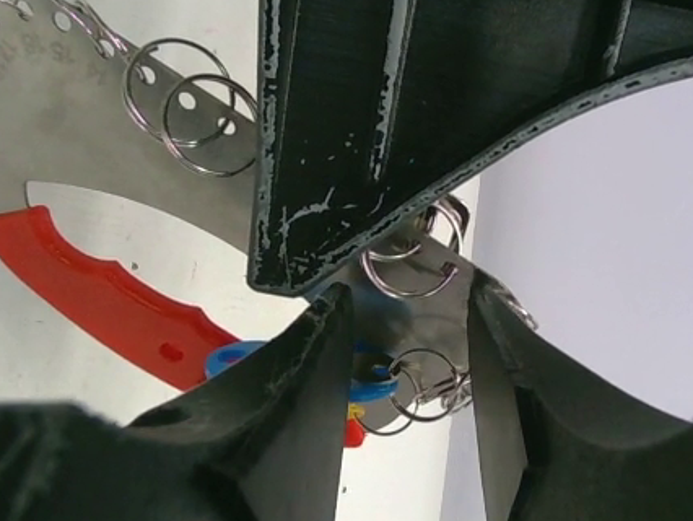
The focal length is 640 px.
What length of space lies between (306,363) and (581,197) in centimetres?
64.4

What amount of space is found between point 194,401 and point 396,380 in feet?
0.281

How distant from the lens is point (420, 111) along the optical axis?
0.119 metres

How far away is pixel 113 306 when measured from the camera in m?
0.178

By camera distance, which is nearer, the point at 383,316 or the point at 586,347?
the point at 383,316

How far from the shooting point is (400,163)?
126 millimetres

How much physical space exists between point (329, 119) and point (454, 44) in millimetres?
28

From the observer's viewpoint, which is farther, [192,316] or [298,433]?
[192,316]

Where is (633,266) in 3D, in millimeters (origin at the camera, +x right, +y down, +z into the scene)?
(303, 7, 641)

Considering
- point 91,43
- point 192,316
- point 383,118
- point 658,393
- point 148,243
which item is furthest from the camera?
point 658,393

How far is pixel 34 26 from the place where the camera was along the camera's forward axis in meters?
0.152

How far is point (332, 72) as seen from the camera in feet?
0.388

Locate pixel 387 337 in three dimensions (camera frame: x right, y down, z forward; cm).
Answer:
(1.1, 1.9, 15.9)

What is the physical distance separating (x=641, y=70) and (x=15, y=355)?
223 millimetres

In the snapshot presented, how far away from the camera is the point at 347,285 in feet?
0.480

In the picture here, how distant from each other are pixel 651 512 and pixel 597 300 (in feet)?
2.156

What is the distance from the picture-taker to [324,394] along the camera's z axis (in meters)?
0.100

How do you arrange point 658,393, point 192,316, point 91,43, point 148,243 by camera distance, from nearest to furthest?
1. point 91,43
2. point 192,316
3. point 148,243
4. point 658,393

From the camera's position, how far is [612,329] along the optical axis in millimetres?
641

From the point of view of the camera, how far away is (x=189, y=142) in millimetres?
154

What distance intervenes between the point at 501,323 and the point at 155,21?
0.748 ft

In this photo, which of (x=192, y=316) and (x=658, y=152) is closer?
(x=192, y=316)

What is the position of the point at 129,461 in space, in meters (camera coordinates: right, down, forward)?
(-0.014, 0.013, 0.042)
